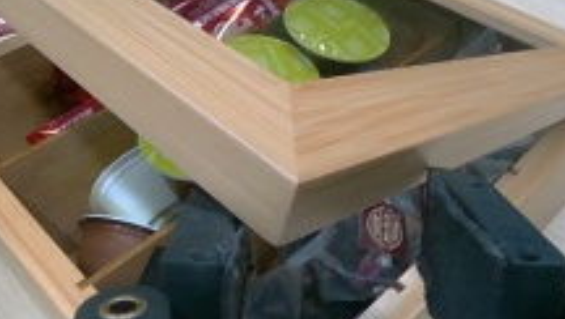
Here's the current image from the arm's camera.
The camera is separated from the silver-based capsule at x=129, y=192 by 9.0 inches.
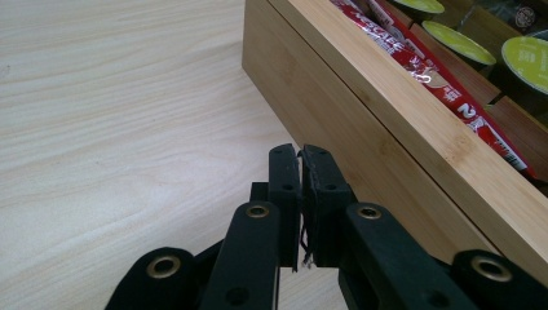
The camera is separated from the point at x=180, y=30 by 10.4 inches.
